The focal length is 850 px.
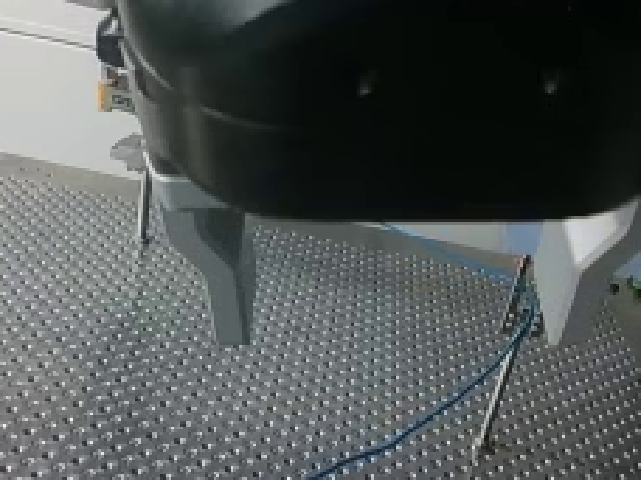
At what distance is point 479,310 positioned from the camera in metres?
0.88

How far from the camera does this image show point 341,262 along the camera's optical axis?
3.031 feet

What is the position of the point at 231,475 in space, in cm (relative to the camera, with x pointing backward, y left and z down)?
(-58.2, 6.1, 16.3)

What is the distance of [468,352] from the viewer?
0.80 metres

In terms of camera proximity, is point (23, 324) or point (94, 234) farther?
point (94, 234)

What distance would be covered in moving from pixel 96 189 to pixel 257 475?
499 millimetres

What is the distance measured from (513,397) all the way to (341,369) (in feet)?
0.50

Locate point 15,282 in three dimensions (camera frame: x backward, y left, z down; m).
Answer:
(-0.766, 0.272, 0.038)

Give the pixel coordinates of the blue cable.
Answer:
[319,475]

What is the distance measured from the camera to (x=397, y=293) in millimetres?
884

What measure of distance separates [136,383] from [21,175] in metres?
0.41

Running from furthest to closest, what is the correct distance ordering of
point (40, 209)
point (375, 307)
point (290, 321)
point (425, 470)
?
1. point (40, 209)
2. point (375, 307)
3. point (290, 321)
4. point (425, 470)

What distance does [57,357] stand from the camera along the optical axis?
673 mm

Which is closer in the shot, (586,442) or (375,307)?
(586,442)

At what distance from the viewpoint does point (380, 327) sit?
811 mm

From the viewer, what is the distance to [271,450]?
615 millimetres

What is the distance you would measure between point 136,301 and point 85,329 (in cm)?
6.7

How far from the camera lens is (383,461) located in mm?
625
